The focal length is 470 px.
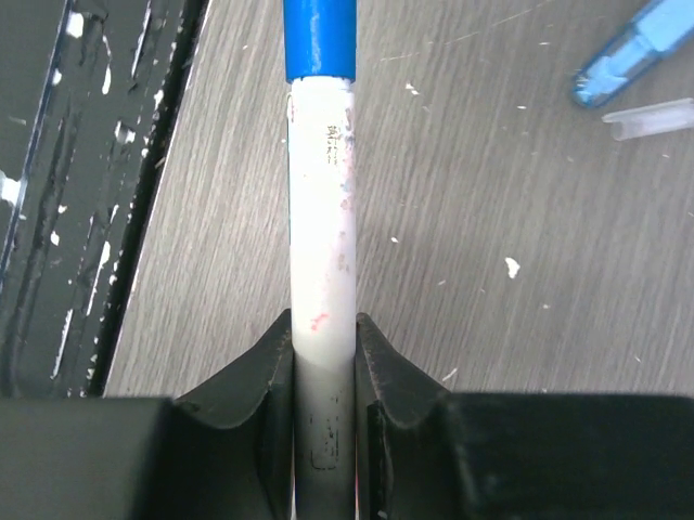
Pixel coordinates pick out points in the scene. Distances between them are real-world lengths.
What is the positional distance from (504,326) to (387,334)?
0.061 m

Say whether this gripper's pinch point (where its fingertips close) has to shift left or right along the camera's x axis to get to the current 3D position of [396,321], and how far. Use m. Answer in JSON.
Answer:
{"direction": "right", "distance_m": 0.033}

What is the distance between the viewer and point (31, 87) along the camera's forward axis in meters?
0.241

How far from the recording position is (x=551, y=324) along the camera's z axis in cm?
24.7

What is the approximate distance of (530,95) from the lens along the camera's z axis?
244 mm

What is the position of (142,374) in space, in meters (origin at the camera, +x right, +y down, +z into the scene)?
(-0.110, 0.062, 0.247)

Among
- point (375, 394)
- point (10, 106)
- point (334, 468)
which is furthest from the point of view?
point (10, 106)

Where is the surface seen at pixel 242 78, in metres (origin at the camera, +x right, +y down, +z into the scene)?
(-0.055, -0.095, 0.244)

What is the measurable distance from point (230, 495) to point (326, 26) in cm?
8.3

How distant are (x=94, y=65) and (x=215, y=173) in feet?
0.281

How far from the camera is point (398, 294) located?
0.809ft

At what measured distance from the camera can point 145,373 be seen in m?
0.247

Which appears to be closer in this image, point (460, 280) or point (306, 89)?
point (306, 89)

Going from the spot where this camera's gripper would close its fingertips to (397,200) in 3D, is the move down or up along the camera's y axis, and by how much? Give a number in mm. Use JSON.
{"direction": "up", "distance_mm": 51}

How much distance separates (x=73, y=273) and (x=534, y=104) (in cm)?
25.8

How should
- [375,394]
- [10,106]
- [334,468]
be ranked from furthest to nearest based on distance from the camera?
1. [10,106]
2. [334,468]
3. [375,394]

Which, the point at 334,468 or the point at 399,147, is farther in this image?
the point at 399,147

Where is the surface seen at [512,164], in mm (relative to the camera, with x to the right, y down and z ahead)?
(85, -50, 245)

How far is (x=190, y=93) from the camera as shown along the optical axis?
0.244m

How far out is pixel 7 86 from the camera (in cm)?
24.0

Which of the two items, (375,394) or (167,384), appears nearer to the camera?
(375,394)

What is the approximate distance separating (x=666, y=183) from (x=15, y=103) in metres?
0.342

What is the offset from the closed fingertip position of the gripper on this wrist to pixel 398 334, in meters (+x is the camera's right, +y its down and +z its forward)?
(0.035, 0.019, 0.098)

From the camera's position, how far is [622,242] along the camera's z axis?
0.246 meters

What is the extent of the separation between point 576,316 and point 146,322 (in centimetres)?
22.7

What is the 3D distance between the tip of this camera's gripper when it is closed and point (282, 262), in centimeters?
10.2

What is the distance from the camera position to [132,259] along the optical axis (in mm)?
248
